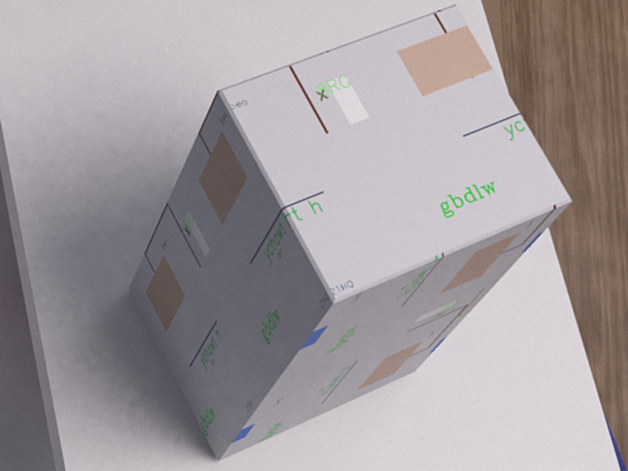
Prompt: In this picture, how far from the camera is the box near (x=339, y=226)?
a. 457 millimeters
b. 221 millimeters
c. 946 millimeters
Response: a.

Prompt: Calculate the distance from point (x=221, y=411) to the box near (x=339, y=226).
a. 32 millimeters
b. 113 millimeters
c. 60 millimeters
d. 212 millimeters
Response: b.

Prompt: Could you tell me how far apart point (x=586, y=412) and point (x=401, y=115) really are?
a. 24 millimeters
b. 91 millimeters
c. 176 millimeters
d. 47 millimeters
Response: c.

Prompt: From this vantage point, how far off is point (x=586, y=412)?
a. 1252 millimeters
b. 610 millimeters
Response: b.

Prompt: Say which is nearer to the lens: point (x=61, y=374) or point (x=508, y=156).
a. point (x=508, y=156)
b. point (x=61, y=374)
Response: a.

